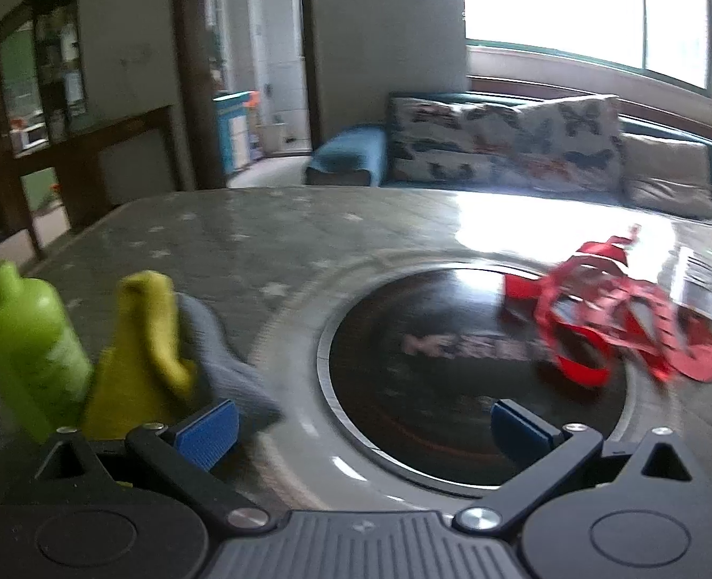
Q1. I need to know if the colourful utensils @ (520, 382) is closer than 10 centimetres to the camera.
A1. No colourful utensils in this image.

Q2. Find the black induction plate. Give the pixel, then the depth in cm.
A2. (448, 363), 24.4 centimetres

